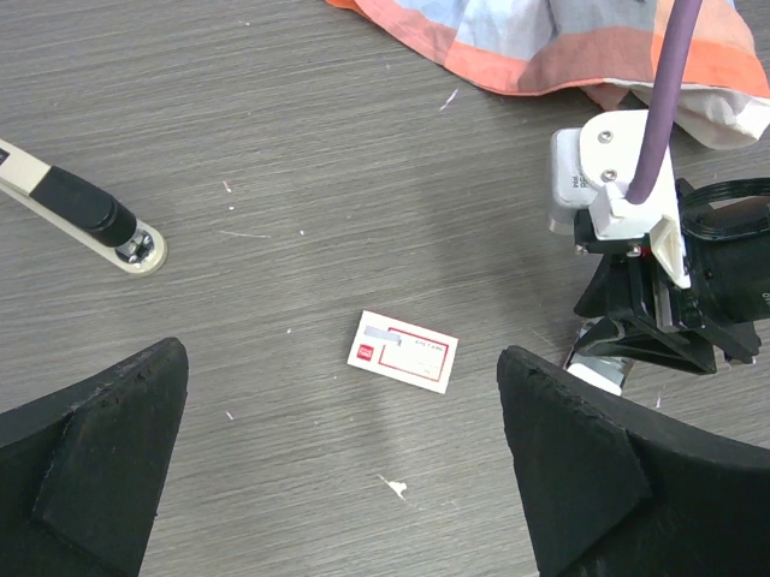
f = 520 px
**Question:** Find the true width of the white-and-red packet. (in millimetres) Just the number.
**Answer:** 38

**Question:** Measure the white-and-red packet for me, longest side. (in millimetres) Just the number.
**Answer:** 68

**Question:** What is the distance between the white-and-red packet at (403,351) and the beige-and-black stapler at (66,220), measured point to point in millimetres? Just the number.
**Answer:** 226

